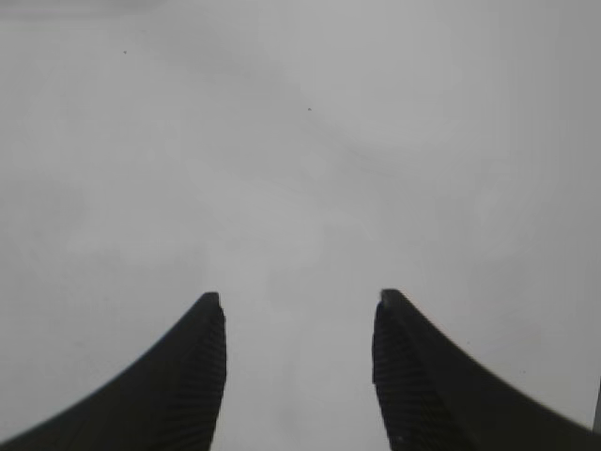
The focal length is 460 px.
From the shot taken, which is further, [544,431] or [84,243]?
[84,243]

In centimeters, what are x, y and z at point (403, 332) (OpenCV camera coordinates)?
(2.0, 2.5, 9.3)

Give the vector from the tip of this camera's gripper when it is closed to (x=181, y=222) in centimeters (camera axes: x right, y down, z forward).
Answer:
(-6.7, -1.7, 14.1)

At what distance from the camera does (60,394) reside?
0.889 feet

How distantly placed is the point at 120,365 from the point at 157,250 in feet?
0.243

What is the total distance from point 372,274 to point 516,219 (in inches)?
4.01

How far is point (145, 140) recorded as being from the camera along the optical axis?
0.816 ft

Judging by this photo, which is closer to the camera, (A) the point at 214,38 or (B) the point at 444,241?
(A) the point at 214,38

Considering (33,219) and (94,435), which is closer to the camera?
(94,435)

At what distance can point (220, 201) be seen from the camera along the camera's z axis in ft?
0.865

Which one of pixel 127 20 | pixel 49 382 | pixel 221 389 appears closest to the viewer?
pixel 221 389

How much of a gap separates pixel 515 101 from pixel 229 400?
25.7 centimetres

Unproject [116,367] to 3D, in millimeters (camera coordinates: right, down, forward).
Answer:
(-109, 94, 274)

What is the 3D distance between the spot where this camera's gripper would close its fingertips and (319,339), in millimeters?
184

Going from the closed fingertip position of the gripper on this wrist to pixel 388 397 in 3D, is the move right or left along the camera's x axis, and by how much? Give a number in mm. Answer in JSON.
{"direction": "right", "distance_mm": 21}

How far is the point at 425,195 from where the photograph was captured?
0.287 m

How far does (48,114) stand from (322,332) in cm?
19.9

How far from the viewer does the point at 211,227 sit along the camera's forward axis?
0.266m

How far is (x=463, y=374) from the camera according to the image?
79 mm

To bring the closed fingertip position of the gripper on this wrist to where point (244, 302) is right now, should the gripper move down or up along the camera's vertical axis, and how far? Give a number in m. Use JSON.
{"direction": "down", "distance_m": 0.032}

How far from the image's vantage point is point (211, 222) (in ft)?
0.870

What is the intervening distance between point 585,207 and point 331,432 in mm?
227

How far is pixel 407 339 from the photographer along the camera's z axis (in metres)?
0.091

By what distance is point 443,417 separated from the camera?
7.0 cm

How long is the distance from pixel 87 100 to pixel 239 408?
0.204 m

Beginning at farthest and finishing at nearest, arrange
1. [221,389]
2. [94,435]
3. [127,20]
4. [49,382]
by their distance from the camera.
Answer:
[49,382]
[127,20]
[221,389]
[94,435]

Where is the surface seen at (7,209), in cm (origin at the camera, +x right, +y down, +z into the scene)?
(-15.4, 0.1, 24.3)
